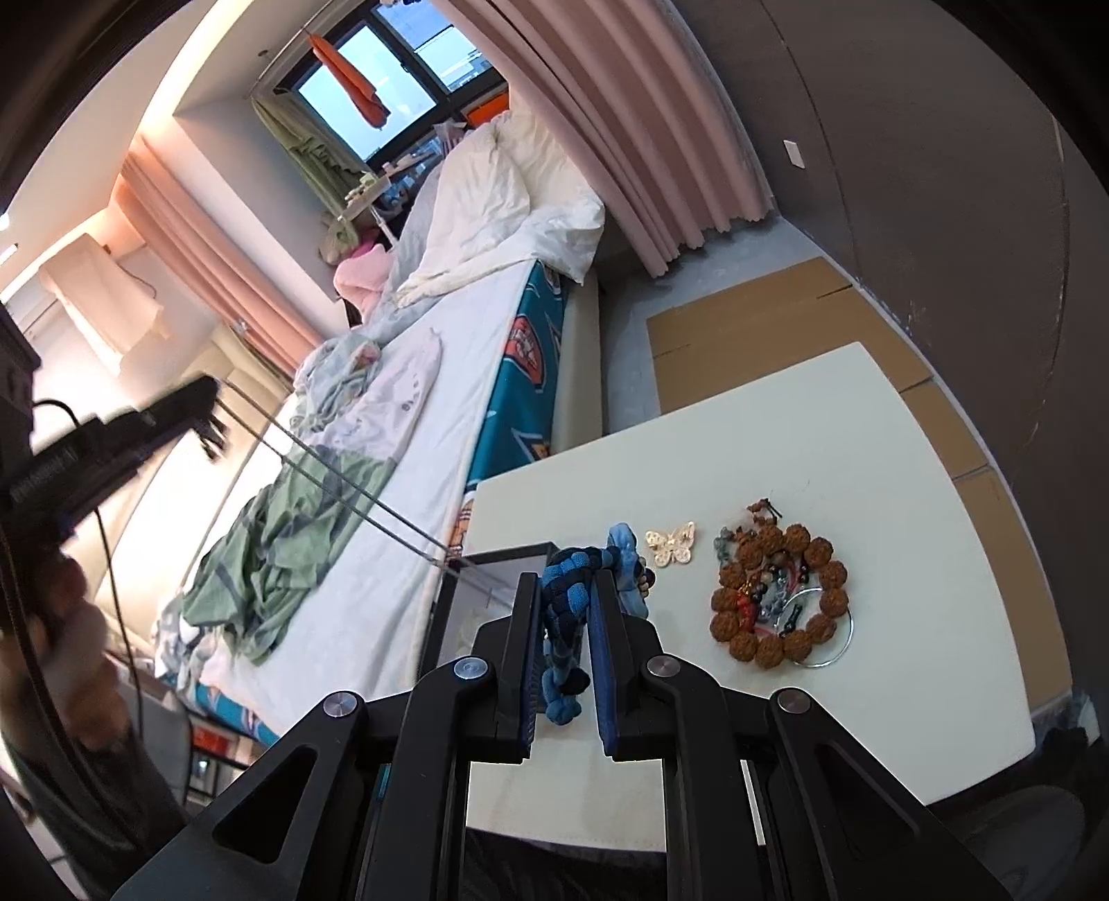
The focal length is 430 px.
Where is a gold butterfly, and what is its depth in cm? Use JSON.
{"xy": [676, 545], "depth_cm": 31.2}
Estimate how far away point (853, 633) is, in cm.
20.1
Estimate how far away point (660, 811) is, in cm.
19.5
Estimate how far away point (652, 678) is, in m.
0.07
